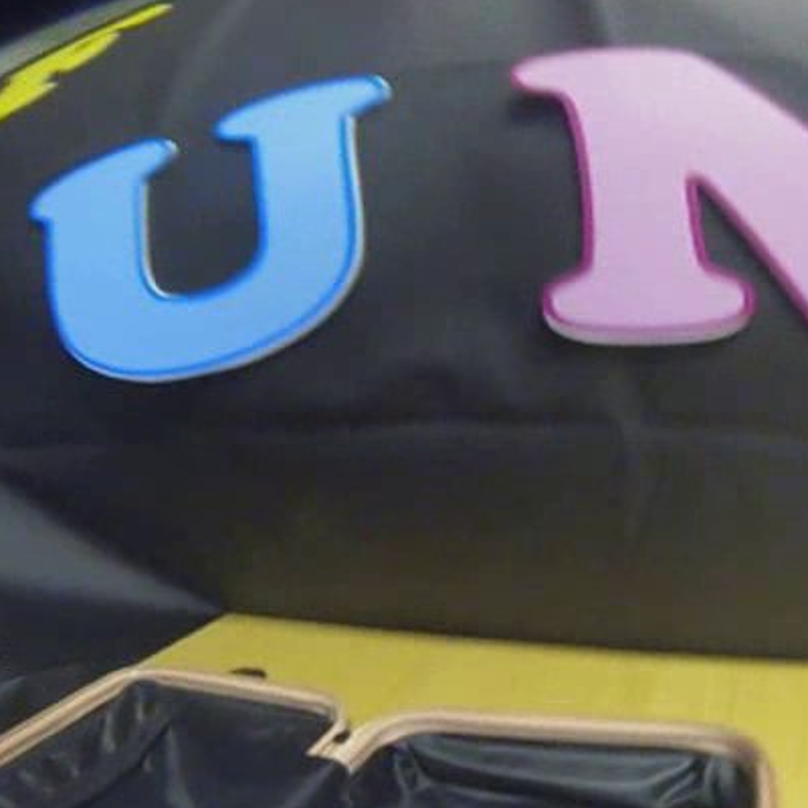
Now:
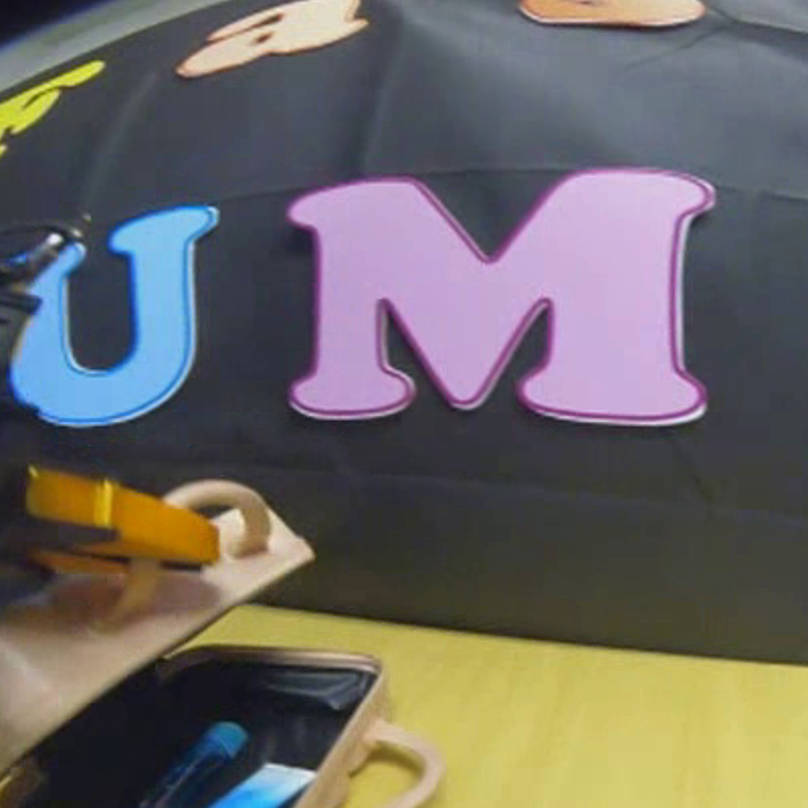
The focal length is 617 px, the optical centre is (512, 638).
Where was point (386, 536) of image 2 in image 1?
[676, 528]
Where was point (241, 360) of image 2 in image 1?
[445, 263]
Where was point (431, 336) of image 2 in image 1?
[776, 229]
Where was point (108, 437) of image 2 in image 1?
[208, 393]
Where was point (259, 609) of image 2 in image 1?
[444, 630]
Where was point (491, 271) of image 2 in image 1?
out of view
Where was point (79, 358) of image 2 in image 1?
[164, 280]
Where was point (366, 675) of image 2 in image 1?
[723, 738]
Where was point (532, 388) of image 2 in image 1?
out of view
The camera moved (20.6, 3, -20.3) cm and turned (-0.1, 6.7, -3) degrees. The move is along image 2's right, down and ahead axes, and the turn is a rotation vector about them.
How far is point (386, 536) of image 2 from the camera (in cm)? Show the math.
Same point in image 1: (676, 528)
Lens distortion: too large to triangulate
Depth by eye ≈ 61.4 cm
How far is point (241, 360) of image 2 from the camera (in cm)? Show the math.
Same point in image 1: (445, 263)
Lens distortion: too large to triangulate
Depth by eye ≈ 49.6 cm
